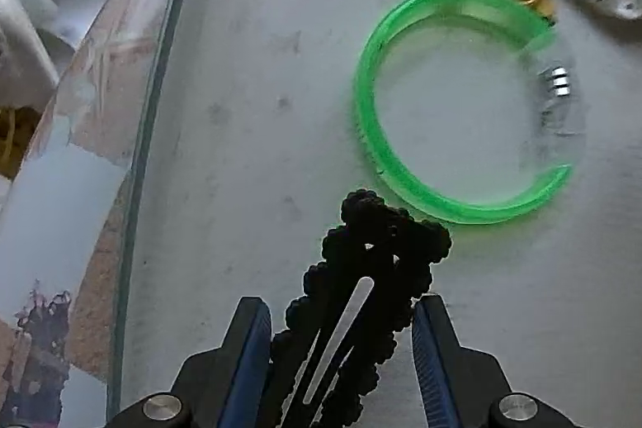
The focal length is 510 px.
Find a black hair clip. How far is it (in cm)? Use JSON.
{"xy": [305, 411], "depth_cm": 12.0}
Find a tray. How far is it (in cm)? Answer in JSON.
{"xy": [613, 302], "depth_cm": 16.1}
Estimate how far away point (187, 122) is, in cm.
15.3
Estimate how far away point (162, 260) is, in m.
0.145
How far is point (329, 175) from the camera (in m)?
0.156
